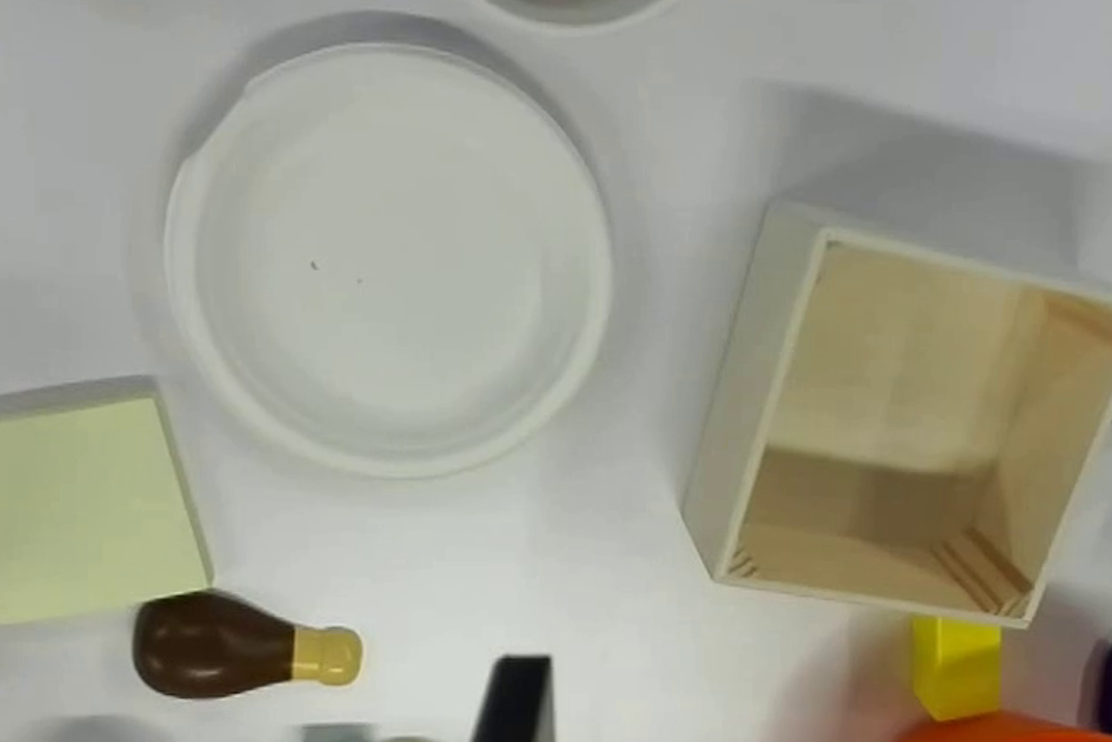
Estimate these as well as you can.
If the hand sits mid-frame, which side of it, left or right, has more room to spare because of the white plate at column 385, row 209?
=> Right.
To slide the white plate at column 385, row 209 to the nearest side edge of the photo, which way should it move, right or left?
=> Left.
